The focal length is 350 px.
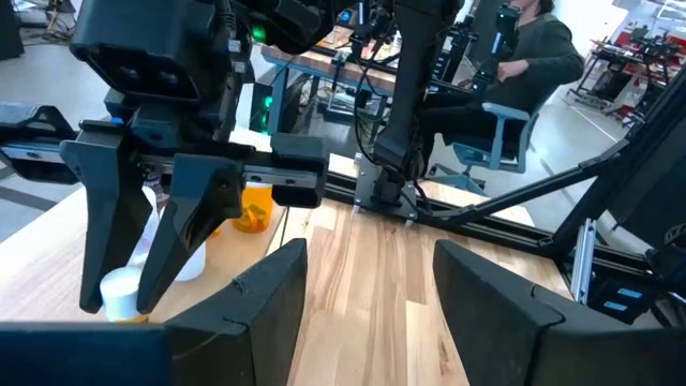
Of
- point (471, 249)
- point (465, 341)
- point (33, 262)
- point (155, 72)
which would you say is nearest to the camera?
point (465, 341)

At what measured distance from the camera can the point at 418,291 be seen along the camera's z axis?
54.3 centimetres

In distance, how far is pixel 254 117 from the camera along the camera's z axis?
7.182 ft

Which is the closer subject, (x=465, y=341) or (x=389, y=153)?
(x=465, y=341)

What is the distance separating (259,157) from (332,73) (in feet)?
4.992

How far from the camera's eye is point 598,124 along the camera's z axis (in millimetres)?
4956

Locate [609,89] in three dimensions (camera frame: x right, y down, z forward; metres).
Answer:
(4.050, -1.634, 5.265)

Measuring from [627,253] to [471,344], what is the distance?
876 millimetres

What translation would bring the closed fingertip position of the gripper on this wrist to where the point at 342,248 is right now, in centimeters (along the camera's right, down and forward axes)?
(-1.5, 6.8, 47.5)

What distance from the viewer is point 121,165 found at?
6.91 inches

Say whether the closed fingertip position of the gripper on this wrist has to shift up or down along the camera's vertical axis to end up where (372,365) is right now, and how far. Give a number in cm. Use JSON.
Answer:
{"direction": "down", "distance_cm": 18.8}

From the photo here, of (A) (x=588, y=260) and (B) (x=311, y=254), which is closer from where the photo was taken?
(B) (x=311, y=254)

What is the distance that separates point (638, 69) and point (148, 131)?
690.4cm

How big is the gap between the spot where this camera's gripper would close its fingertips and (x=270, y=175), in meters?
0.109

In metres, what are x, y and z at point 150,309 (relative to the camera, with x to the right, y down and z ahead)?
(-0.093, 0.054, 0.164)

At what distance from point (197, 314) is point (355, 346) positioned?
0.416 meters

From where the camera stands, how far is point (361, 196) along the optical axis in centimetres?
68.4

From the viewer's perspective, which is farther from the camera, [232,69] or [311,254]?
[311,254]

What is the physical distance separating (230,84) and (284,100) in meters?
1.855

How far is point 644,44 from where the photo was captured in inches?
189.60

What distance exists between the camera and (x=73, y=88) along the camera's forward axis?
257.8 cm

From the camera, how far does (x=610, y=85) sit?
5.243m

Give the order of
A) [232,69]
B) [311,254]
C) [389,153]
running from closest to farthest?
[232,69]
[311,254]
[389,153]

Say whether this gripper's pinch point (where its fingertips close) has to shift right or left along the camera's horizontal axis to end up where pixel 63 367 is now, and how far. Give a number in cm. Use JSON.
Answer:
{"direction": "left", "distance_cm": 3.8}

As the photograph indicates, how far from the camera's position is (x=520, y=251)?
697 millimetres

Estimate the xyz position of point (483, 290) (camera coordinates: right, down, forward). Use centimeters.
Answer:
(3.1, 2.1, 7.6)

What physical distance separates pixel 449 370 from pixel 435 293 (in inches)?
4.97
